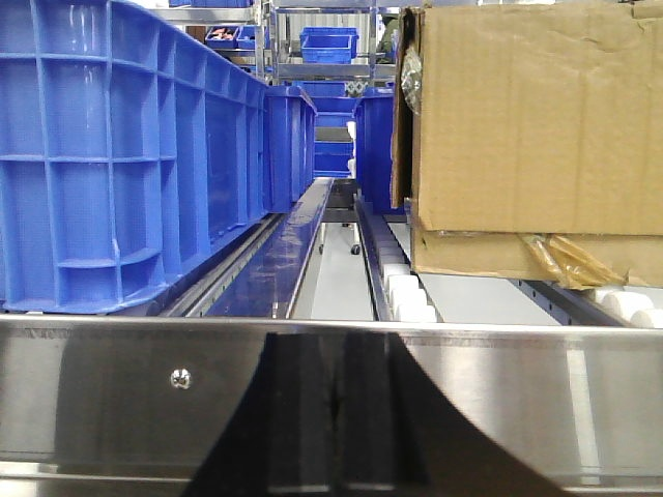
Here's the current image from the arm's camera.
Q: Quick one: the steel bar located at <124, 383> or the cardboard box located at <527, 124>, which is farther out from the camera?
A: The cardboard box
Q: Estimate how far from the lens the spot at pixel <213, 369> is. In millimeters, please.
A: Roughly 208 millimeters
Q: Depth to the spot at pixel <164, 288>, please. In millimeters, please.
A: Roughly 313 millimeters
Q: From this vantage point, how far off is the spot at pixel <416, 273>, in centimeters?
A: Roughly 42.0 centimeters
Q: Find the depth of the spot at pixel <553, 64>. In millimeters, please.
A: Roughly 355 millimeters
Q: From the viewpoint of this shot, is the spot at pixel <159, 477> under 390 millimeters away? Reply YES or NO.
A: YES
